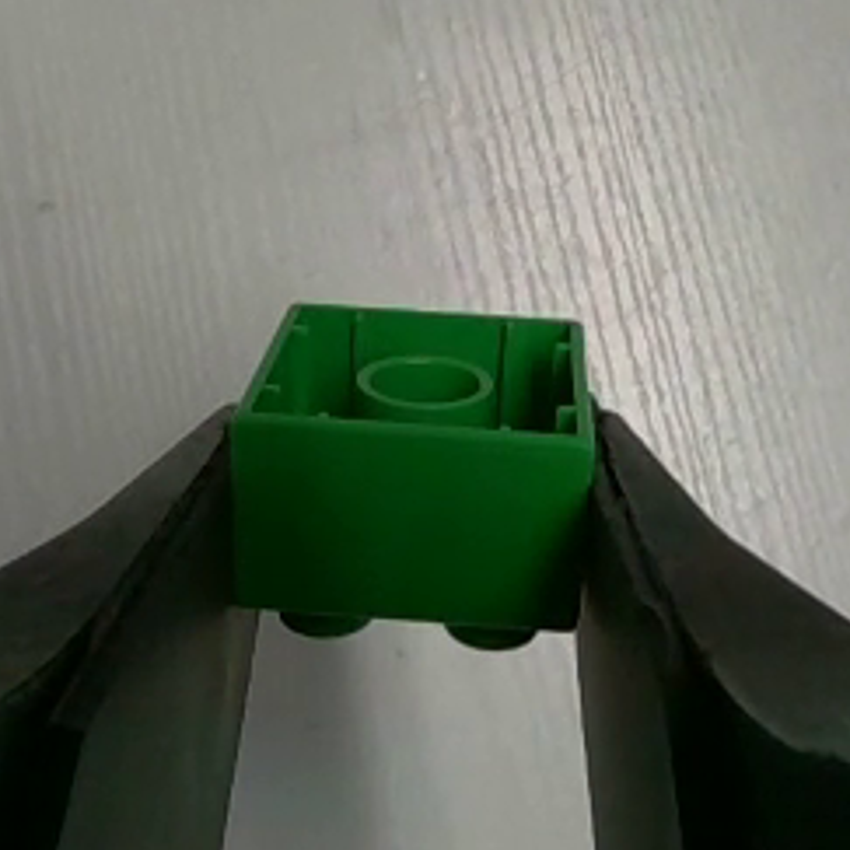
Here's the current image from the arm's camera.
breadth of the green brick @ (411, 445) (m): 0.03
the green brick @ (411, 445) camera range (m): 0.12
